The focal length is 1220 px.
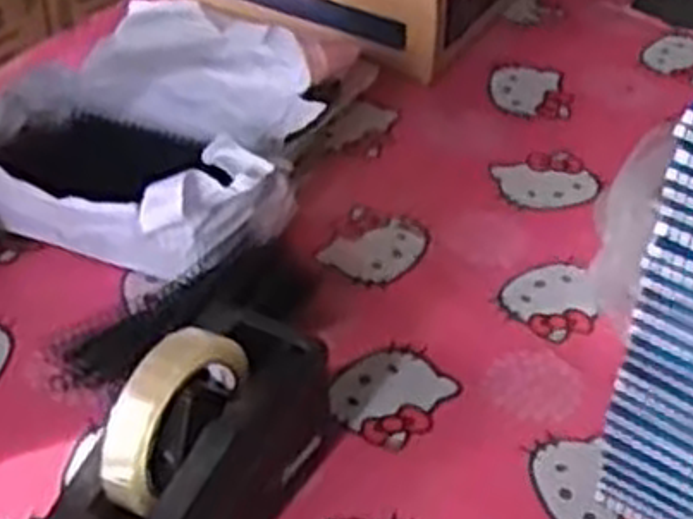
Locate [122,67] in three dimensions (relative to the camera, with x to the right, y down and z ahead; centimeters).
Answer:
(-16.5, -14.3, 95.0)

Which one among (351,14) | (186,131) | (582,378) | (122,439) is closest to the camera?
(122,439)

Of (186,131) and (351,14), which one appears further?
(351,14)

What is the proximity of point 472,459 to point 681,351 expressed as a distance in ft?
0.584

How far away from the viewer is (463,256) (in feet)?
2.992

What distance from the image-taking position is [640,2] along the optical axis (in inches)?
48.31

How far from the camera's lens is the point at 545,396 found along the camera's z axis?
79.5 centimetres

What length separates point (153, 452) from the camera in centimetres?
63.8

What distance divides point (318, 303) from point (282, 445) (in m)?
0.165

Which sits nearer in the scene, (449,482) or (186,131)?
(449,482)

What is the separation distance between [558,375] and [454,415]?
0.079 meters

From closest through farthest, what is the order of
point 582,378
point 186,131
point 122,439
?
point 122,439
point 582,378
point 186,131

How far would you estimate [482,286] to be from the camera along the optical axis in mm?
884

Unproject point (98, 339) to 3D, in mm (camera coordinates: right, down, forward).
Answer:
(-156, 51, 809)

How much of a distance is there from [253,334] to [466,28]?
499 millimetres

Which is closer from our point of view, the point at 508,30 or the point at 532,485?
the point at 532,485

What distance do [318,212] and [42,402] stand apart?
0.864 feet

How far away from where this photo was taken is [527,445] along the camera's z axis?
762mm

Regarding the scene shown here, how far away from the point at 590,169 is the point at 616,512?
1.168 ft

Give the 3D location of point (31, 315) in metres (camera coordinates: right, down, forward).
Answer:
(-0.208, 0.038, 0.854)

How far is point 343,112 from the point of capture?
1.058 metres

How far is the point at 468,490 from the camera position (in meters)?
0.735

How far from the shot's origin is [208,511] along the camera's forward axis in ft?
2.129
